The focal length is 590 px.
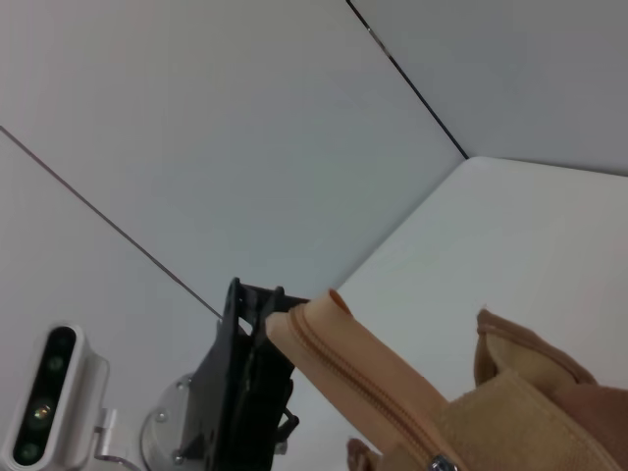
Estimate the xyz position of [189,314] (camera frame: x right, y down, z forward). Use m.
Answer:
(-0.170, 0.101, 0.775)

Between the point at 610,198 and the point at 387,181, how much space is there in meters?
0.315

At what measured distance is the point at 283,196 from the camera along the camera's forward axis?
785 mm

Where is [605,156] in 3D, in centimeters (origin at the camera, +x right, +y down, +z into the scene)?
(28.7, -8.1, 60.4)

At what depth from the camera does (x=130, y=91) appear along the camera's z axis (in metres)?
0.696

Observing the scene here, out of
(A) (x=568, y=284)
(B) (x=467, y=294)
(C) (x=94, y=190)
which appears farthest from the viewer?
(C) (x=94, y=190)

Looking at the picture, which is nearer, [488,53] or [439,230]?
[488,53]

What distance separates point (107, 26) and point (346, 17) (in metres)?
0.292

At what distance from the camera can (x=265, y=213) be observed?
2.564 ft

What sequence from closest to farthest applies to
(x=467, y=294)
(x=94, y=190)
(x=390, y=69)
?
(x=467, y=294), (x=94, y=190), (x=390, y=69)

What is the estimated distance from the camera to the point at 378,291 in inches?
29.18

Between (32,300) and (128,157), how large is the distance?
20.2 centimetres

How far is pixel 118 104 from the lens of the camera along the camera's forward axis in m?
0.695

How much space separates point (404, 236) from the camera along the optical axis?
79.2 centimetres

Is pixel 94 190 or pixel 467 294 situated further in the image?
pixel 94 190

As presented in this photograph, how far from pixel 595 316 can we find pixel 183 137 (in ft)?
1.621

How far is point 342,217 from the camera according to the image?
2.684ft

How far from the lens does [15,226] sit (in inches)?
26.88

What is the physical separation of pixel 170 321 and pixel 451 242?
369 mm

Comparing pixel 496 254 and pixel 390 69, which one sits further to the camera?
pixel 390 69

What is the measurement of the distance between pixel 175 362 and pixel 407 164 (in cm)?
41.4

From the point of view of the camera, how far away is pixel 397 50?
0.777m

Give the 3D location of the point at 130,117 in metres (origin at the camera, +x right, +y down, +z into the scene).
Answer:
(-0.224, -0.141, 0.702)
